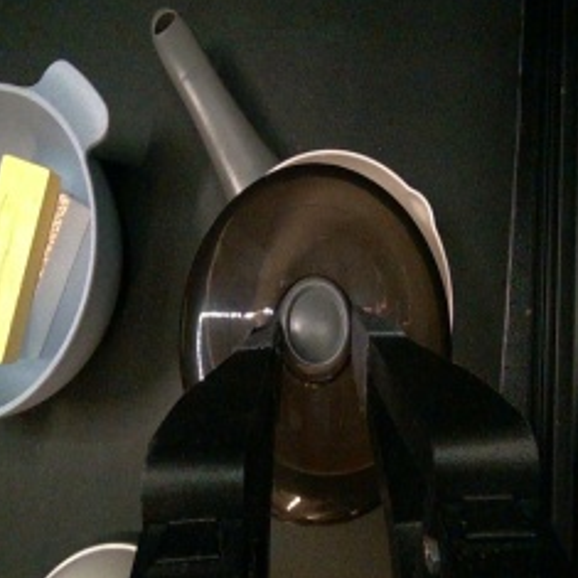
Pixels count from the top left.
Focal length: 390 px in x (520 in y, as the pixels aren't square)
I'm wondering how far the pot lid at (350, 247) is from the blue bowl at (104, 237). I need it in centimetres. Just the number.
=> 13.9
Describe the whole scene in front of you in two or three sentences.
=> My black gripper is at a brown, see-through lid with a dark round knob, which sits over a pale pan with a grey handle. To the left is a light blue bowl holding a yellow block-like item and a grey one. Everything is on a dark surface, and the rim of another pale item shows at the bottom edge.
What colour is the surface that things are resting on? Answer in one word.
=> Black
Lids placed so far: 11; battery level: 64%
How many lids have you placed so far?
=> 11 lids
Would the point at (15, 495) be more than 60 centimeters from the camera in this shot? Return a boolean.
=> false
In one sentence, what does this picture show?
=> It shows my gripper at the knob of a tinted lid on a pan with a grey handle, beside a light blue bowl with a few items in it.
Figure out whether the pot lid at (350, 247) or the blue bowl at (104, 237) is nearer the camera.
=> pot lid
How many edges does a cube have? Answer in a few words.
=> Twelve edges
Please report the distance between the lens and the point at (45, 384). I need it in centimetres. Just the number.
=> 19.5
